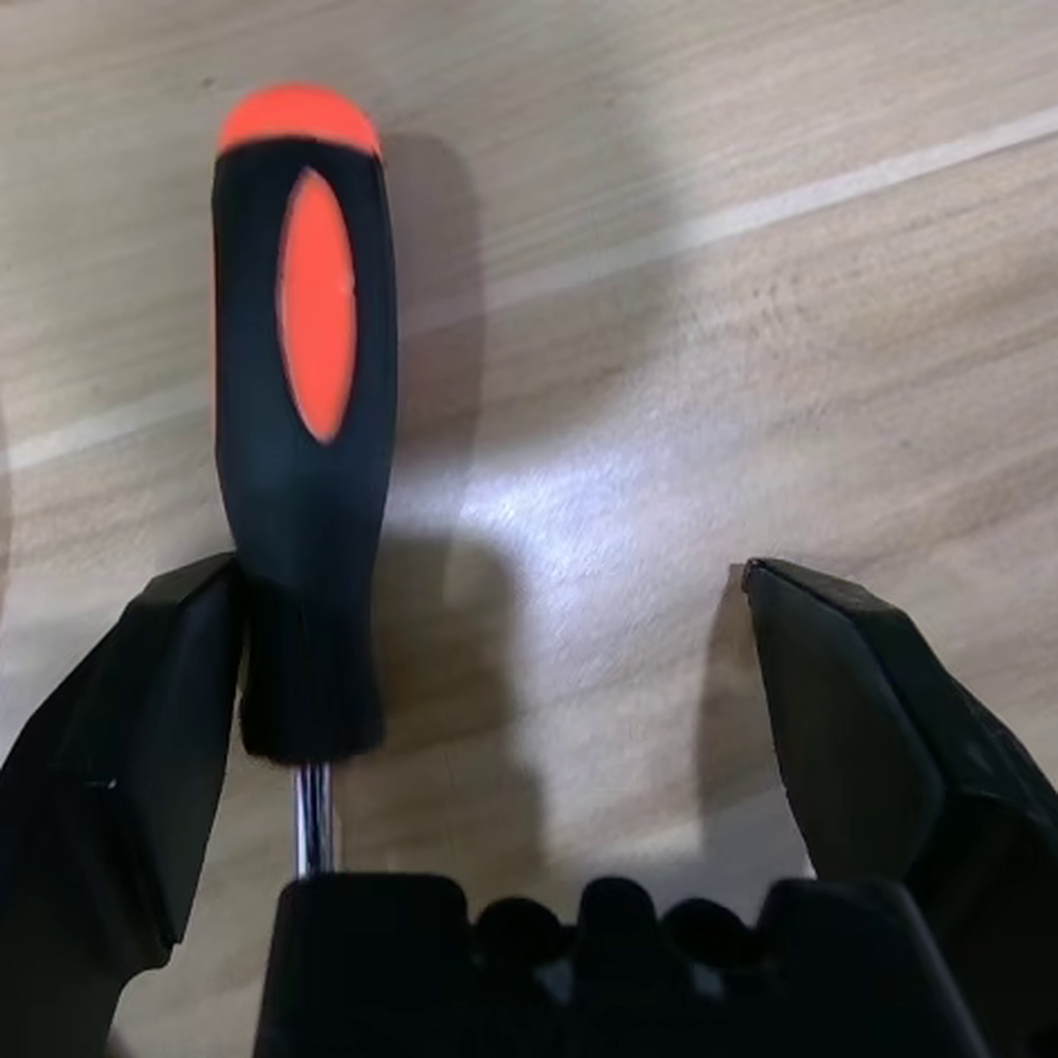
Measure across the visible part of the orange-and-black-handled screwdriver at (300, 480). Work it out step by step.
True size: about 2.1 cm
Edges: (221, 481), (387, 479)
Size in the image = sqrt((387 - 221)^2 + (481 - 479)^2) = 166 px
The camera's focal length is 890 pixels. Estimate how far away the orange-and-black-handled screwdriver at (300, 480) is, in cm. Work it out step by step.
Distance from the camera = focal length * true size / size in the image = 890 * 2.1 / 166 = 11.3 cm
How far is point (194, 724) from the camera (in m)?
0.099
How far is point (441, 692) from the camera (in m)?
0.126
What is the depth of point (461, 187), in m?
0.129
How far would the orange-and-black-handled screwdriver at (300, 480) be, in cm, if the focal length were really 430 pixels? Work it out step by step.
Distance from the camera = focal length * true size / size in the image = 430 * 2.1 / 166 = 5.4 cm
